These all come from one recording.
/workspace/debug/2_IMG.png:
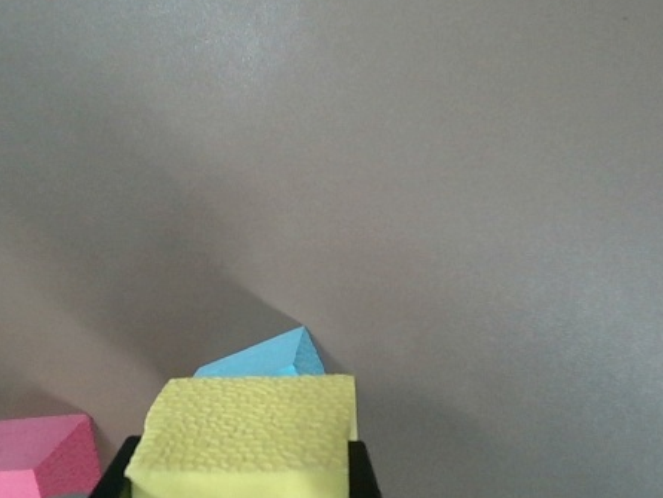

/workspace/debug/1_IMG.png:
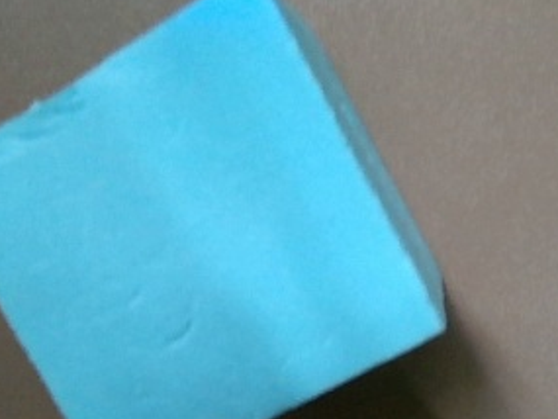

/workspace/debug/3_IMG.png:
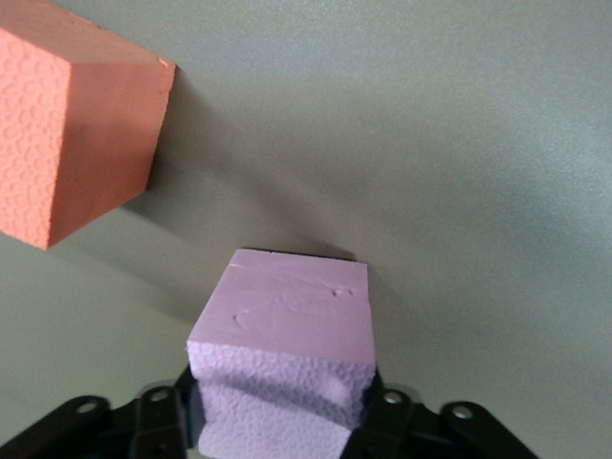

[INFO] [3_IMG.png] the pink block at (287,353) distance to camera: 116 mm
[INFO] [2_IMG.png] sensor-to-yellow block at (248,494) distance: 127 mm
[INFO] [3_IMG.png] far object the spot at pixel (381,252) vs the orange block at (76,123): the spot at pixel (381,252)
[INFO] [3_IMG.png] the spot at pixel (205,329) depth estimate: 123 mm
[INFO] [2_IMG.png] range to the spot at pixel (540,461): 298 mm
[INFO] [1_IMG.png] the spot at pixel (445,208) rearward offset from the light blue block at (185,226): 51 mm
